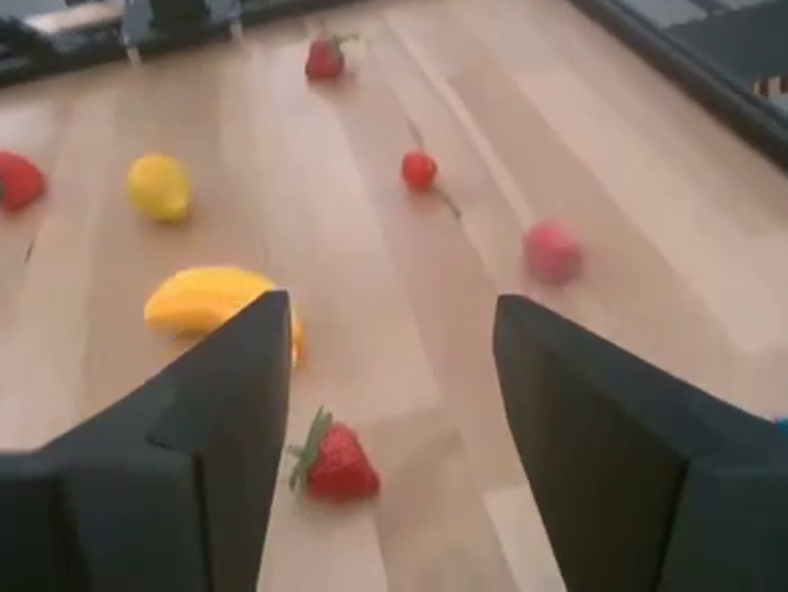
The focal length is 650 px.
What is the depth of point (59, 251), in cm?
45.1
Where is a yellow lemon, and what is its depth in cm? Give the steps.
Location: (157, 173)
Edge pixels: (158, 155), (158, 219)
Size in the image = 219 - 155 = 64 px
True size ≈ 4.4 cm
Distance from the camera = focal length * true size / size in the image = 650 * 4.4 / 64 = 44.7 cm
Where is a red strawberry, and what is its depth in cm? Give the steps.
Location: (333, 470)
Edge pixels: (305, 446), (371, 495)
Size in the image = sqrt((371 - 305)^2 + (495 - 446)^2) = 82 px
True size ≈ 3.7 cm
Distance from the camera = focal length * true size / size in the image = 650 * 3.7 / 82 = 29.3 cm
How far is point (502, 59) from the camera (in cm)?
55.2
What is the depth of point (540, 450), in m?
0.091
